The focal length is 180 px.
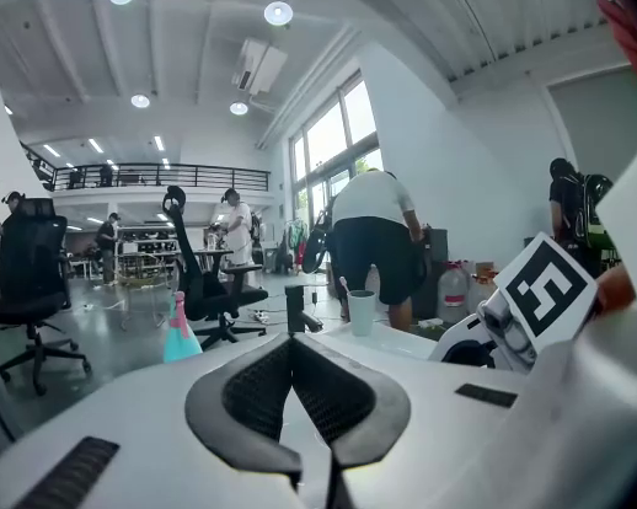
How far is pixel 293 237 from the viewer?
5159 millimetres

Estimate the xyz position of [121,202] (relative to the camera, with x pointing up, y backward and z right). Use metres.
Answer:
(1.526, -3.603, -5.877)

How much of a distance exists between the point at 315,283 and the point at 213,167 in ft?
16.594

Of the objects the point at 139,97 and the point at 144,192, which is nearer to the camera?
the point at 139,97

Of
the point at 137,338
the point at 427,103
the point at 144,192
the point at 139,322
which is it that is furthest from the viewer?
the point at 144,192

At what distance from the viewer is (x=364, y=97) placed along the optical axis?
3.274 meters

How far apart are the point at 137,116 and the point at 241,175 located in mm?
4306

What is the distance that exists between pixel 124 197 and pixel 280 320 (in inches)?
241.39

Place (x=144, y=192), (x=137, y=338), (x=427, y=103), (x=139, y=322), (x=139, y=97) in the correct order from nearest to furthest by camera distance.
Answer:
(x=137, y=338) < (x=139, y=322) < (x=427, y=103) < (x=139, y=97) < (x=144, y=192)

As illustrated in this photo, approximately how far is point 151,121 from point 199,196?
127.65 inches

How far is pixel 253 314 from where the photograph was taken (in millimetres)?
1998

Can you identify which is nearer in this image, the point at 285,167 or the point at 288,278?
the point at 288,278

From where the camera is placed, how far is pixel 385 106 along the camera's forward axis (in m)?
2.574

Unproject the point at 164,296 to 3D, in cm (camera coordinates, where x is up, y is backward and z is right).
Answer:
(-77.0, -247.1, -256.5)

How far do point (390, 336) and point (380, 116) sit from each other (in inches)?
136.61

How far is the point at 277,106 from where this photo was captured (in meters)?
4.719

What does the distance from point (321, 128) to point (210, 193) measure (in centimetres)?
397.6

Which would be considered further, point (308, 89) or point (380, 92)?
point (308, 89)

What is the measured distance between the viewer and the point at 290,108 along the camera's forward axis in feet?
14.400

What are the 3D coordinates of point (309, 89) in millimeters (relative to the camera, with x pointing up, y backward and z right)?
(4224, -3767, -87)

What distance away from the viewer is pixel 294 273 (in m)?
5.222

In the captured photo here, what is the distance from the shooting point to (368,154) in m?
3.485

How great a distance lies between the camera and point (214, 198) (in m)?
5.295
